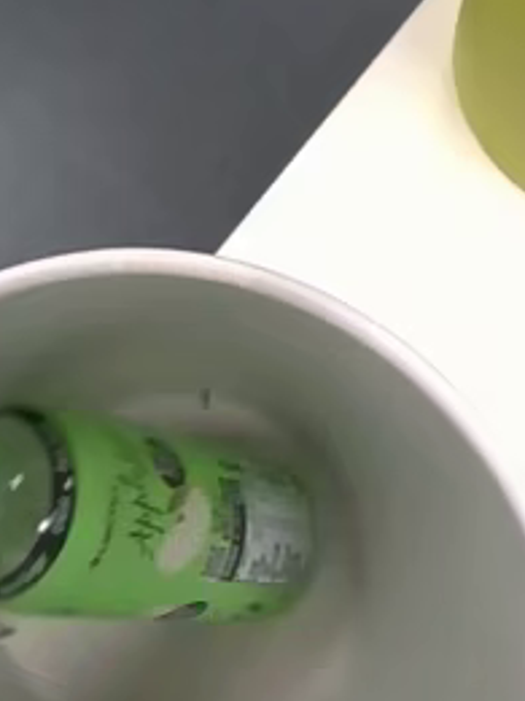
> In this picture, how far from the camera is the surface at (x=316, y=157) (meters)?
It's roughly 0.49 m from the lens.
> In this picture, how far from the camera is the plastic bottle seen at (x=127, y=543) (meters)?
It's roughly 0.33 m from the lens.
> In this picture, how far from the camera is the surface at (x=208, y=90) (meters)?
It's roughly 1.27 m from the lens.
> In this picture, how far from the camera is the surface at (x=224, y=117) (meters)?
It's roughly 1.27 m from the lens.
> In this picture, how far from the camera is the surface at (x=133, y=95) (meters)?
It's roughly 1.26 m from the lens.
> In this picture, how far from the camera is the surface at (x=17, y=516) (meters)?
It's roughly 0.30 m from the lens.
